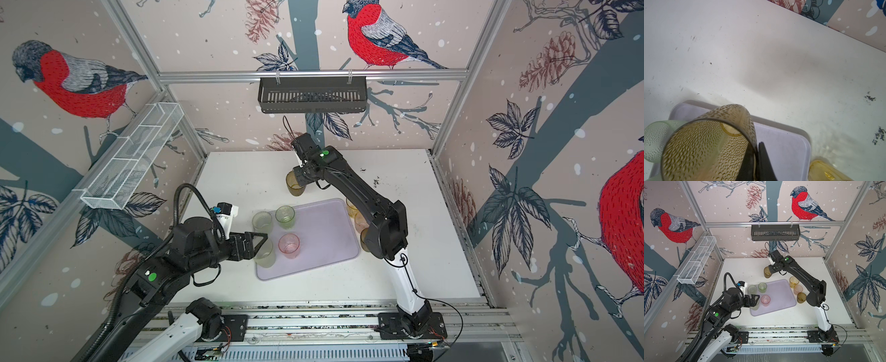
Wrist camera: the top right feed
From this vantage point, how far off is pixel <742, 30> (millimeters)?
Roughly 311 millimeters
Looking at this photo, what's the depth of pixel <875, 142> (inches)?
Roughly 11.6 inches
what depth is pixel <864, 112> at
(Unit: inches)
Roughly 11.9 inches
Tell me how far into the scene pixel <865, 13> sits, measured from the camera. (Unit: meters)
Roughly 0.281 meters
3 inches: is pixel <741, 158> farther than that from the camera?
Yep
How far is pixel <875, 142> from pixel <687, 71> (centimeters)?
Roughly 54.7 centimeters
